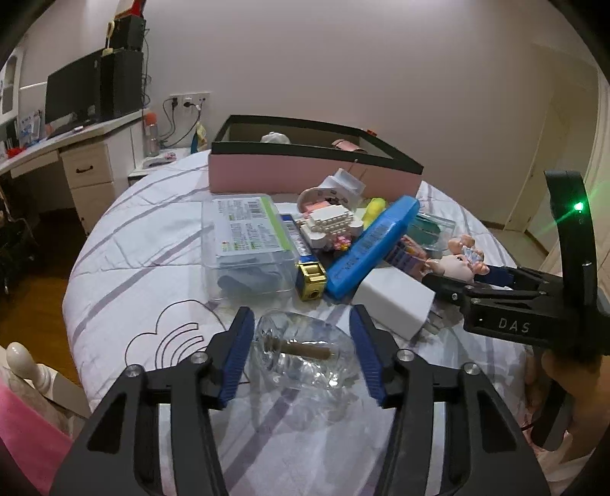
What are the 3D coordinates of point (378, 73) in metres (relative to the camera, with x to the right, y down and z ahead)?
(0.493, -1.111, 1.098)

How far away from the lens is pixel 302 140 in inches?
17.24

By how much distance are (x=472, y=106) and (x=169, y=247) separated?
2.23 m

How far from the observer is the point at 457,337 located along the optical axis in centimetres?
13.6

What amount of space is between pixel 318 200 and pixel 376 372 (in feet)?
0.51

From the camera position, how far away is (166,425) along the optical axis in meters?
0.07

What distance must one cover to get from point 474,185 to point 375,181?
228.9 centimetres

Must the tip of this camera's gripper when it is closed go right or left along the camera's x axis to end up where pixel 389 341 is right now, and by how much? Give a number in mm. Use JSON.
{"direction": "right", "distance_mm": 36}

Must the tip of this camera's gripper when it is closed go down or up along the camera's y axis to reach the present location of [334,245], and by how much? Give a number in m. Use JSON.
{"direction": "up", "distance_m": 0.039}

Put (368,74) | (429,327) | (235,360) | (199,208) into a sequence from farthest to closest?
(368,74) > (199,208) > (429,327) > (235,360)

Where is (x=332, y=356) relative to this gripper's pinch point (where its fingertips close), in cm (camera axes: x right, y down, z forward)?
(1.7, 1.8, -2.2)

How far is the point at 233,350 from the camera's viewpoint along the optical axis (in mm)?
81

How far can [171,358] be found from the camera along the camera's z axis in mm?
101

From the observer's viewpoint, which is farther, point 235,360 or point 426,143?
point 426,143

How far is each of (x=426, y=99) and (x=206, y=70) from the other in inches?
56.99

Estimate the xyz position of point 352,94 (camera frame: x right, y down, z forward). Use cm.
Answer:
(32.9, -96.1, 118.3)

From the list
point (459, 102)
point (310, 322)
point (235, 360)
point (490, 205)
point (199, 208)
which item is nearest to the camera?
point (235, 360)

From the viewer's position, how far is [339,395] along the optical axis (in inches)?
4.01

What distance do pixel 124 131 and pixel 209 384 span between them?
1211mm

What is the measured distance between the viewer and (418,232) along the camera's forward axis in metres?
0.20

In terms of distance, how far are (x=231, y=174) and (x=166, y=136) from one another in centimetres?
127.7

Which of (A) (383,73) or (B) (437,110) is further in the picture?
(B) (437,110)

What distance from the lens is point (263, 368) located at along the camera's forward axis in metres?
0.11

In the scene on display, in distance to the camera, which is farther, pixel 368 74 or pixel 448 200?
pixel 368 74

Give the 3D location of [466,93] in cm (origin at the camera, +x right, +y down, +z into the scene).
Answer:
(133.0, -125.7, 118.6)

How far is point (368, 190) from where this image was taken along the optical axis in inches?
11.35

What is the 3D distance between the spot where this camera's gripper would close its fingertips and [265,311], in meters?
0.02
